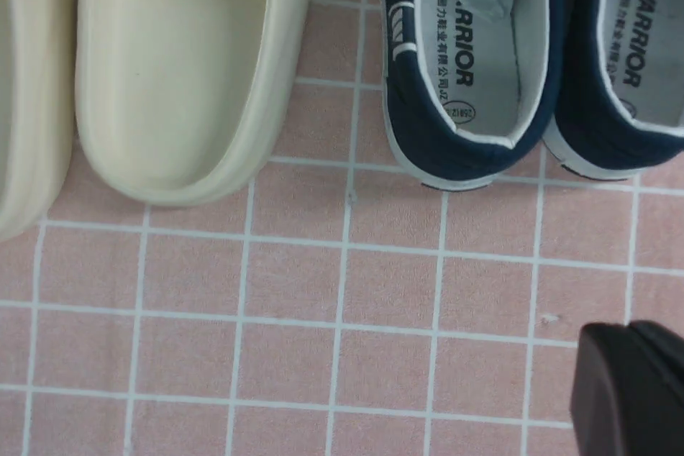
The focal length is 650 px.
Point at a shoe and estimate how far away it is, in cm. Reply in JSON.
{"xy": [475, 29], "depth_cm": 30.9}
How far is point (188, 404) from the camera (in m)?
0.326
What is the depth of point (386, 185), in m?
0.333
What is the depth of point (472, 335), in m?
0.333
